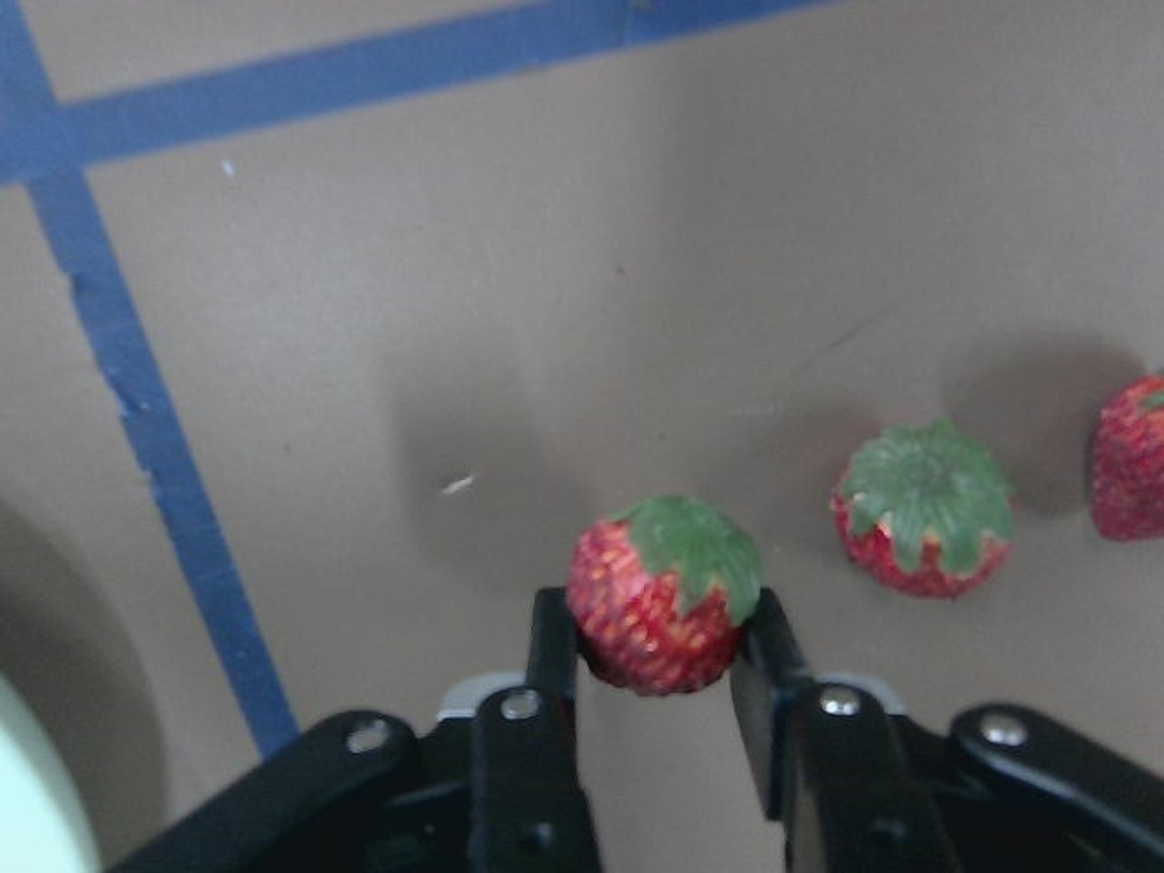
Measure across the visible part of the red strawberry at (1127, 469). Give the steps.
Physical span ~ 3.0 cm
Endpoints: (1127, 386), (1127, 539)
Span in pixels = 539 - 386 = 153 px
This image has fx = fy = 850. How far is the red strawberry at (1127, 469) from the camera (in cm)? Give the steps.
Depth = focal length * physical span / span in pixels = 850 * 3.0 / 153 = 16.7 cm
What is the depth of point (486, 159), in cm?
14.4
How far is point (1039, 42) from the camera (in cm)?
14.7
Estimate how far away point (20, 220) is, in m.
0.14
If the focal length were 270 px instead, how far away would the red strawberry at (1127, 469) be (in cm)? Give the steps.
Depth = focal length * physical span / span in pixels = 270 * 3.0 / 153 = 5.3 cm
